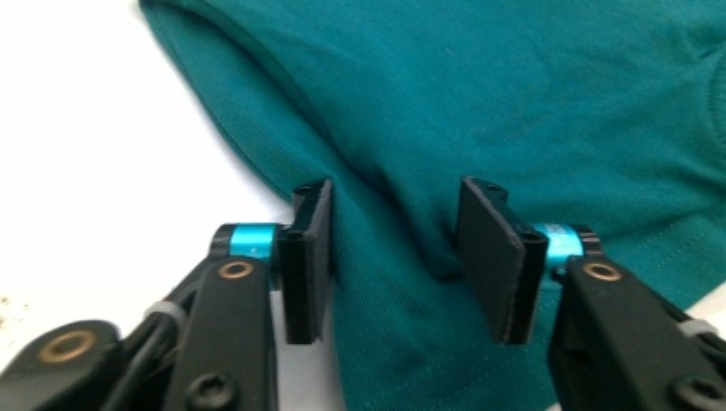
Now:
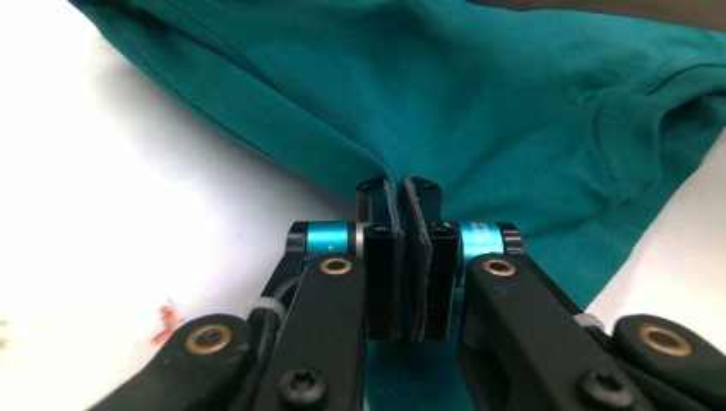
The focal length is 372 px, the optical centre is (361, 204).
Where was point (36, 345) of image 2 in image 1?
[31, 320]
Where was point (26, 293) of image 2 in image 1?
[29, 264]
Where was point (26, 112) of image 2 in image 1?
[55, 79]
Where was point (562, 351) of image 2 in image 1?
on the gripper
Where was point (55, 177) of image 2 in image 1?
[72, 145]
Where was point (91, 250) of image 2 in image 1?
[97, 223]
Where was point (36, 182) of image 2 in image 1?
[54, 149]
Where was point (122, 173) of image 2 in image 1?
[137, 142]
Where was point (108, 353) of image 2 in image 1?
hidden
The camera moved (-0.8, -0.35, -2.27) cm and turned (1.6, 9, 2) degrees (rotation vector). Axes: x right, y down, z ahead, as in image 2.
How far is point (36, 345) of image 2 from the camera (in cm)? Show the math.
Same point in image 1: (31, 320)
Lens distortion: small
With the camera's turn undone = (31, 320) rotated by (-1.6, -9, -2) degrees = (-91, 368)
Shift in x = -91 - 36 = -127 px
Pixels from centre = -91 - 361 = -452 px
Depth = (focal length * move right - pixels from centre * move ahead) / shift = (372 * (-0.8) - (-452) * (-2.27)) / (-127) = (-297.6 - 1026.04) / (-127) = -1323.64 / (-127) = 10.4 cm
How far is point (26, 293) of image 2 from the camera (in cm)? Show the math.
Same point in image 1: (29, 264)
Lens distortion: small
With the camera's turn undone = (29, 264) rotated by (-1.6, -9, -2) degrees = (-94, 301)
Shift in x = -94 - 26 = -120 px
Pixels from centre = -94 - 361 = -455 px
Depth = (focal length * move right - pixels from centre * move ahead) / shift = (372 * (-0.8) - (-455) * (-2.27)) / (-120) = (-297.6 - 1032.85) / (-120) = -1330.45 / (-120) = 11.1 cm
